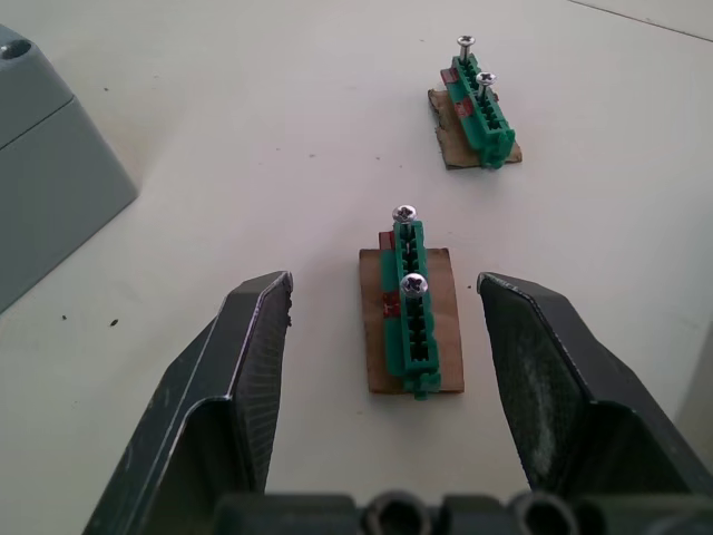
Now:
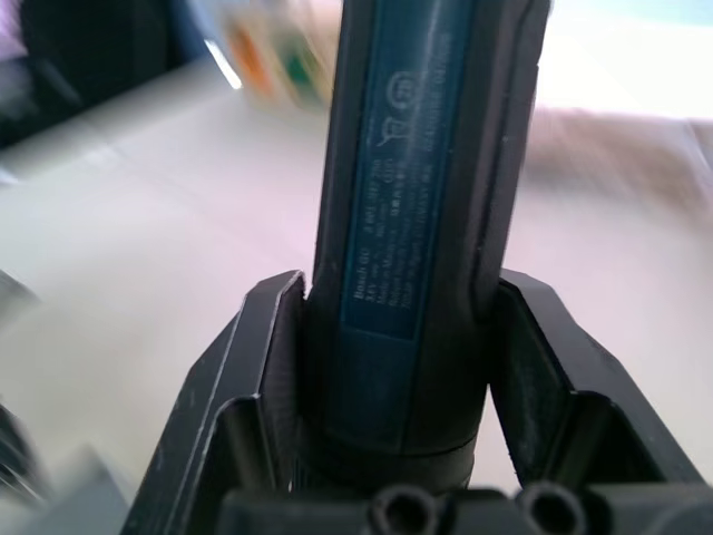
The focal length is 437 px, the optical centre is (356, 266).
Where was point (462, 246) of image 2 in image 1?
moved
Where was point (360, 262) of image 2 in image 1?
moved
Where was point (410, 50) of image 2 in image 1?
moved
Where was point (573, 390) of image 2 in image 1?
on the gripper
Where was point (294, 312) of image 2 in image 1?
on the gripper
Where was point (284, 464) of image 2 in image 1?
on the gripper
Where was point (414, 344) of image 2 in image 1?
moved
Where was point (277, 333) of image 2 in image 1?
on the gripper
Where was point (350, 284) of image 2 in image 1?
moved
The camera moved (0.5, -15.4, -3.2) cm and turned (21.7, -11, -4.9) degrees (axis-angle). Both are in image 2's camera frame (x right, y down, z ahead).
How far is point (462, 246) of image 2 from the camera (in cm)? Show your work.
In image 1: it moved, so can't triangulate
Depth by eye ≈ 6.8 cm
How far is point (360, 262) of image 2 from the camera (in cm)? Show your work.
In image 1: it moved, so can't triangulate
Depth by eye ≈ 7.2 cm
